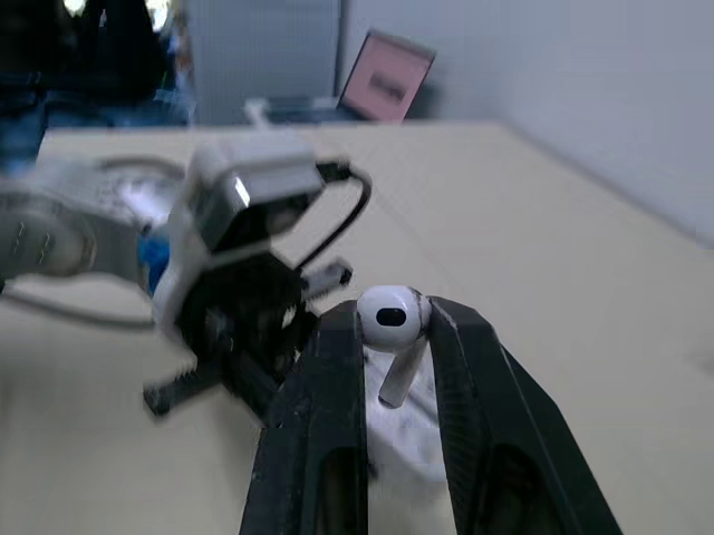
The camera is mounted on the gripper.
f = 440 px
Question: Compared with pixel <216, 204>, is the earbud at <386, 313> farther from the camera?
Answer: No

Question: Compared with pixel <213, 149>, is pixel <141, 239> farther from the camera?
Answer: Yes

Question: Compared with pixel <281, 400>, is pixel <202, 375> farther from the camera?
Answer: Yes

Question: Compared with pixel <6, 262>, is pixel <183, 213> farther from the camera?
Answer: No

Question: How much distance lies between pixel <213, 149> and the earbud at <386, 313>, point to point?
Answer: 0.096 m

